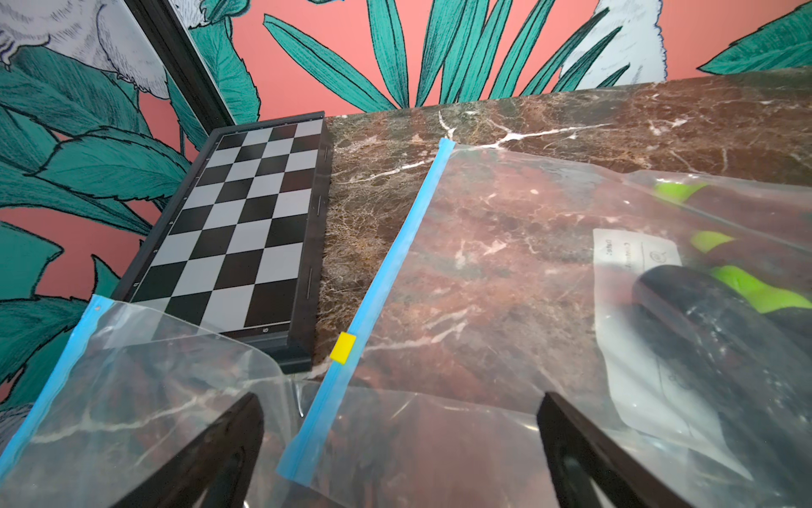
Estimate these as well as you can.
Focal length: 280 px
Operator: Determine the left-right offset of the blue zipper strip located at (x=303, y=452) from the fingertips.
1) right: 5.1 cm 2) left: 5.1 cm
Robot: 2) left: 5.1 cm
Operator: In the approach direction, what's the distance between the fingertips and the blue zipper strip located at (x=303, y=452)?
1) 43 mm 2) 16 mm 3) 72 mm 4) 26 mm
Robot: 4) 26 mm
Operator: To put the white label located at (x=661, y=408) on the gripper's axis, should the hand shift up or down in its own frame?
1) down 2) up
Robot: 1) down
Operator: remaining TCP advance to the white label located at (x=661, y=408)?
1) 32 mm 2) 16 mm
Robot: 1) 32 mm
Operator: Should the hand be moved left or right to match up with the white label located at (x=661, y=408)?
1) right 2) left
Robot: 1) right
